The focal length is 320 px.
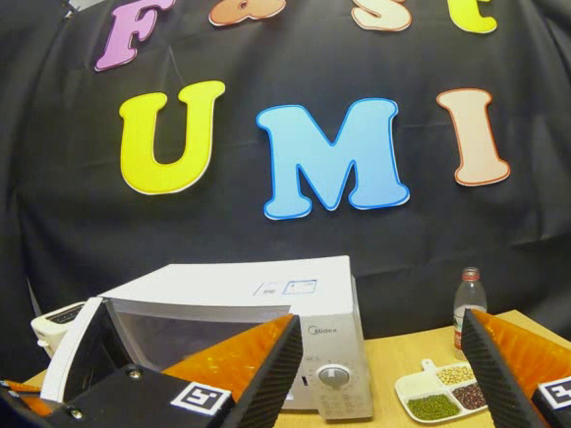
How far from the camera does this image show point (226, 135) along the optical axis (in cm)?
74.3

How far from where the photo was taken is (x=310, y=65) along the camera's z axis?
71.9 centimetres

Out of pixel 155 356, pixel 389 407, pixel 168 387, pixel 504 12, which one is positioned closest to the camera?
pixel 168 387

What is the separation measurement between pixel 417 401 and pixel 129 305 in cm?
46.2

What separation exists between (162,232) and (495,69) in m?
1.03

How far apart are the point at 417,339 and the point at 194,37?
1077 millimetres

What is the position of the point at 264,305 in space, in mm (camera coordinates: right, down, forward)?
(-31, 131, 385)

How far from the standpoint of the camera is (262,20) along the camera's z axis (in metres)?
0.74

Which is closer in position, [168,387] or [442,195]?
[168,387]

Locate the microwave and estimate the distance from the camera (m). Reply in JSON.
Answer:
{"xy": [256, 307], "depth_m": 0.386}

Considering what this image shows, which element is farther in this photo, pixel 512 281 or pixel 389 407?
pixel 512 281

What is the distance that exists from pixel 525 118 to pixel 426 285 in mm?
583

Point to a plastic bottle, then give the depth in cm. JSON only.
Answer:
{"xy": [466, 298], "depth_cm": 48.4}

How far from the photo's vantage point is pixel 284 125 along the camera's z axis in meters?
0.73

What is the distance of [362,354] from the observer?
36.7 cm

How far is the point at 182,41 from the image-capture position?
2.521ft

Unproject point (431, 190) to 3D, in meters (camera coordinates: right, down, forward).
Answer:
(0.343, -0.059, 0.679)

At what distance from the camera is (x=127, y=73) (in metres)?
0.79

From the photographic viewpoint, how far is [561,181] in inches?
22.82
